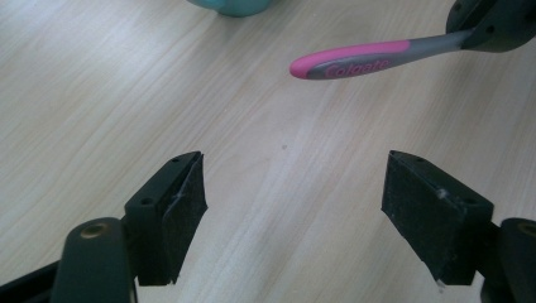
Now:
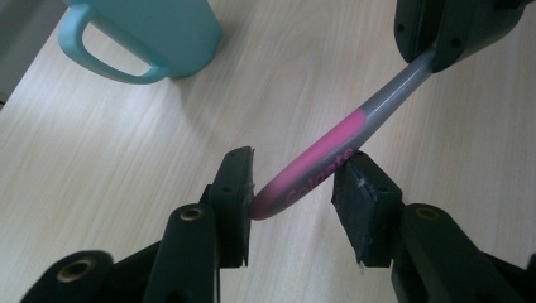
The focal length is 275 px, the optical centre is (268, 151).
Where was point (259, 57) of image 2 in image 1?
[312, 23]
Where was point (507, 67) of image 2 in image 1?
[517, 102]
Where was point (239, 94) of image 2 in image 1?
[284, 49]
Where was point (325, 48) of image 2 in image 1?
[374, 37]
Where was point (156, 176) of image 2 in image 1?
[182, 97]
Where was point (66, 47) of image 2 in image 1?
out of view
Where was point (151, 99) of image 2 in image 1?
[193, 25]
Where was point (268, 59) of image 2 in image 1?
[319, 28]
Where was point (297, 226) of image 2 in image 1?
[311, 177]
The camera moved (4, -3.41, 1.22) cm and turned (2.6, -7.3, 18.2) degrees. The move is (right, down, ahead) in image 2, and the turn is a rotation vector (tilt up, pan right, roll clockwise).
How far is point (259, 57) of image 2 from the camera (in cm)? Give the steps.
Same point in image 1: (312, 23)
Lens distortion: small
Corrected for the turn = (312, 23) rotated by (-2.6, 7.3, -18.2) degrees = (306, 23)
Disparity in x = 306 − 259 = 47 px
Pixels from centre = 306 − 268 = 38 px
Depth = (focal length × move right − pixels from centre × move ahead) / disparity = (275 × 4 − 38 × 1.22) / 47 = (1100 − 46.36) / 47 = 1053.64 / 47 = 22.4 cm
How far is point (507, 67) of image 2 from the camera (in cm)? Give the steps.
Same point in image 1: (517, 102)
Lens distortion: small
Corrected for the turn = (517, 102) rotated by (-2.6, 7.3, -18.2) degrees = (553, 19)
Disparity in y = 19 − 67 = -48 px
Pixels from centre = 19 − 151 = -132 px
Depth = (focal length × move down − pixels from centre × move ahead) / disparity = (275 × (-3.41) − (-132) × 1.22) / (-48) = (-937.75 − (-161.04)) / (-48) = -776.71 / (-48) = 16.2 cm
